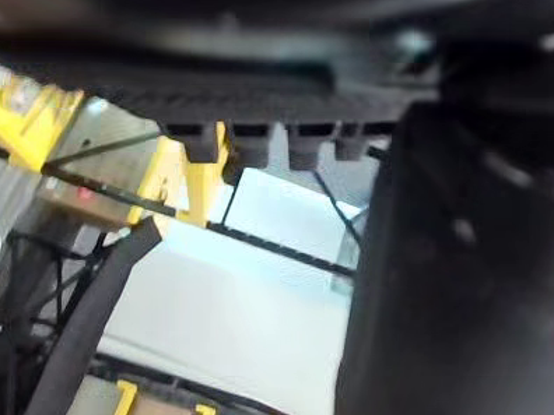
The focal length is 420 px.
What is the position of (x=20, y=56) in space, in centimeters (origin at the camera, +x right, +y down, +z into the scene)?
(-3.2, -1.9, 5.4)

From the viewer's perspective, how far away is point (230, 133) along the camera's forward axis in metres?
0.108

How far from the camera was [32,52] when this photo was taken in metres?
0.052

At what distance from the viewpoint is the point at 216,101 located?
0.068 m

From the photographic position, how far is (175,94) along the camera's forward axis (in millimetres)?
63

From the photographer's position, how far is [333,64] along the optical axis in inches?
2.12

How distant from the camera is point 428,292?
0.158ft

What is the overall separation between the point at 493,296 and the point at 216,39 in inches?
1.70

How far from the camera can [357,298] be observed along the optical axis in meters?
0.060

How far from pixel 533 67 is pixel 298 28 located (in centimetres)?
2.9

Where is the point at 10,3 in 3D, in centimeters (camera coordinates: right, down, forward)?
(-2.9, -2.3, 4.7)

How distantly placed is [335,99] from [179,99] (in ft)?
0.081

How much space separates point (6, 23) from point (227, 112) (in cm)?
3.4

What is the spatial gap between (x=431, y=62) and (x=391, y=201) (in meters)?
0.019

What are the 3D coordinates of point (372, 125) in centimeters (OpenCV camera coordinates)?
(2.2, -1.9, 9.7)

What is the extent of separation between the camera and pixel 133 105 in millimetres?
70

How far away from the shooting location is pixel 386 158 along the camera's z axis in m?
0.055
